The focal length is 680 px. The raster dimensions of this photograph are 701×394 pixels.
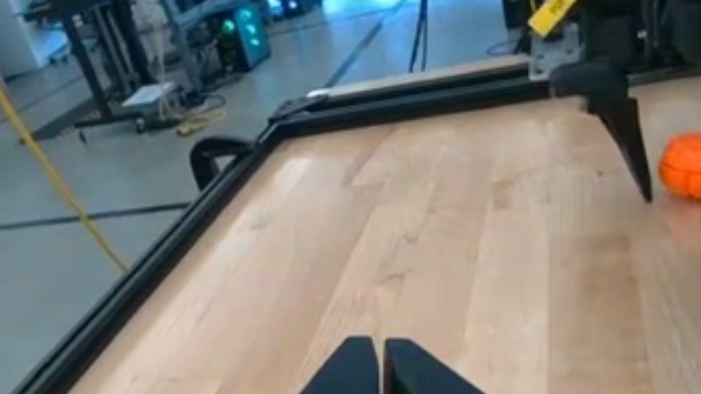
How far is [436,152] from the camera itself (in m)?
0.642

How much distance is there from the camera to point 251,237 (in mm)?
578

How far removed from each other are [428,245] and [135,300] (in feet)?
0.744

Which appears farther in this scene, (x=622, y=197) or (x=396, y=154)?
(x=396, y=154)

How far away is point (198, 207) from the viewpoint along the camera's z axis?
0.632 metres

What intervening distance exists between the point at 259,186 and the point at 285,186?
0.102ft

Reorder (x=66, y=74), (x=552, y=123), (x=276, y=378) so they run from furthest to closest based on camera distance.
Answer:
(x=66, y=74) > (x=552, y=123) > (x=276, y=378)

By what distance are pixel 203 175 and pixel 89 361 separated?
1.066 feet

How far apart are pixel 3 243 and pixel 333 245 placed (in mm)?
2926

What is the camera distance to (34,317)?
7.456 ft

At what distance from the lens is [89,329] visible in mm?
473

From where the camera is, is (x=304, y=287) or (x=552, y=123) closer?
(x=304, y=287)

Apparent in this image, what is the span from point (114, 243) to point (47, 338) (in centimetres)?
62.3

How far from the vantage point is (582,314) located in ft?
1.241

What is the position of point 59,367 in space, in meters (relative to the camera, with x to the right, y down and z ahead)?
(-0.193, 0.113, 0.435)

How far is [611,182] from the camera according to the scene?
50.8cm

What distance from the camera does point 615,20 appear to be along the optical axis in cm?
67.1

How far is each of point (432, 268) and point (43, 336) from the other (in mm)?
2018

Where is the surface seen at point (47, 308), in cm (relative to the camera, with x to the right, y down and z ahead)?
(-106.5, 39.1, 231.8)

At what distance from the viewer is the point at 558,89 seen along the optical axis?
1.469ft

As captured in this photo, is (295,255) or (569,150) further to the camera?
(569,150)

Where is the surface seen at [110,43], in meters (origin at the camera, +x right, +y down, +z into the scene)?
(-1.452, -0.922, 4.134)

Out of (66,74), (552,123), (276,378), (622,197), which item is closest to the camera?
(276,378)
